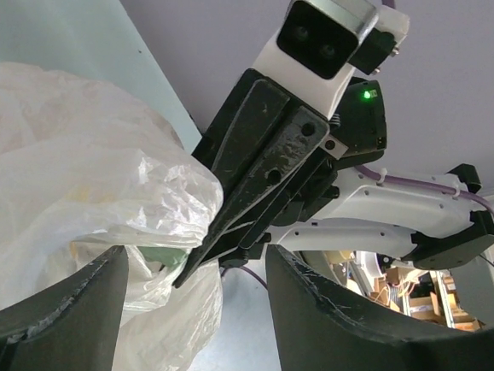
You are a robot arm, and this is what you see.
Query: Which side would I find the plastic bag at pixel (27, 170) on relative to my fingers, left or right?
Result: Left.
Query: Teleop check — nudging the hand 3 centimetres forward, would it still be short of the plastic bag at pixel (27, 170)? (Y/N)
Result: Y
